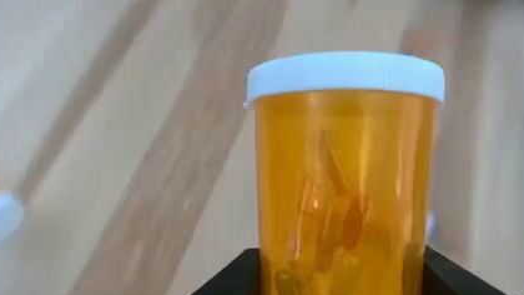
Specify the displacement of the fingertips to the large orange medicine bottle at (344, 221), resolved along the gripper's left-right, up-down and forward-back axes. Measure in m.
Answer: right: 0.000; up: 0.022; back: 0.021
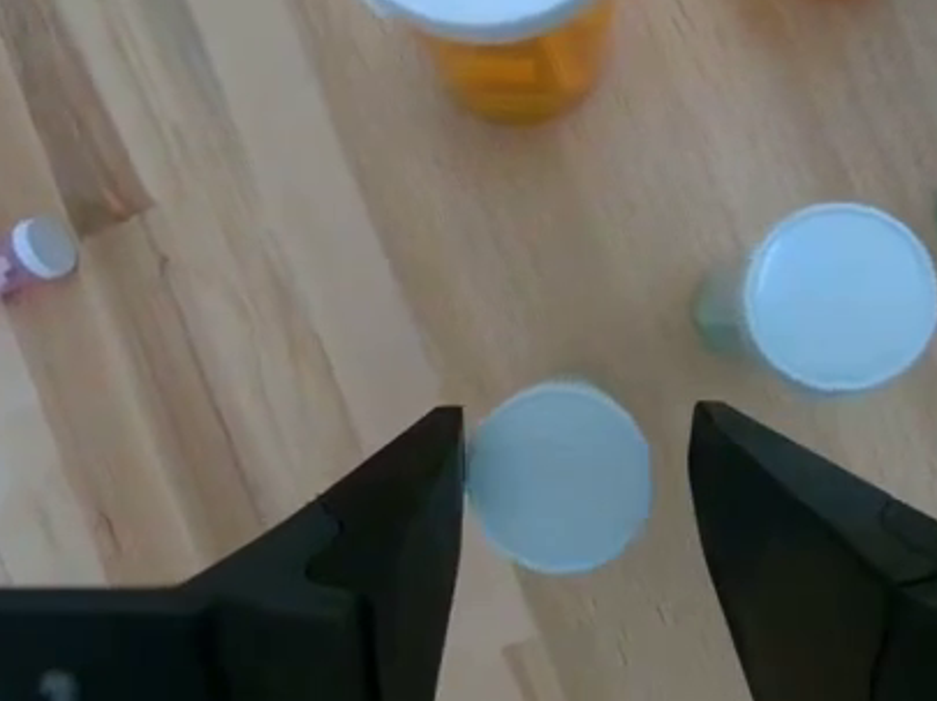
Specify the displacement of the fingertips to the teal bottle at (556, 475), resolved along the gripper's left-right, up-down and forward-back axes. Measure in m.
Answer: left: 0.005; down: 0.001; back: 0.009
